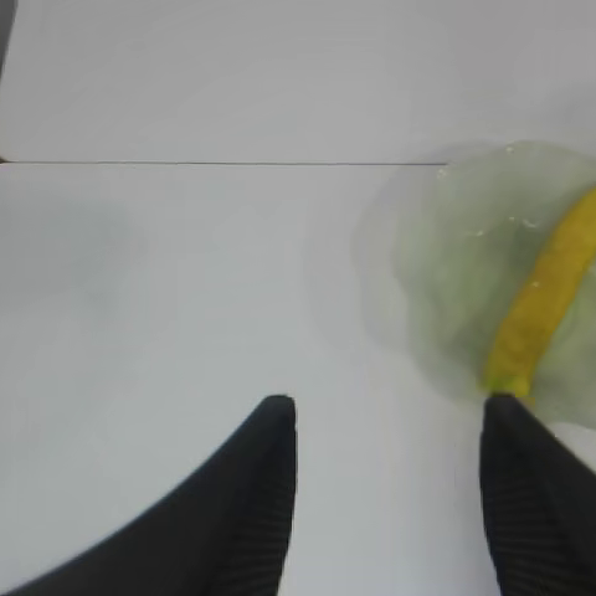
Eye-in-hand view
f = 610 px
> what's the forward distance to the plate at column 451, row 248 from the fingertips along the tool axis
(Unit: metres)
About 0.361 m.
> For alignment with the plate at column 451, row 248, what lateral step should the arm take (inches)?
Right 2.1 in.
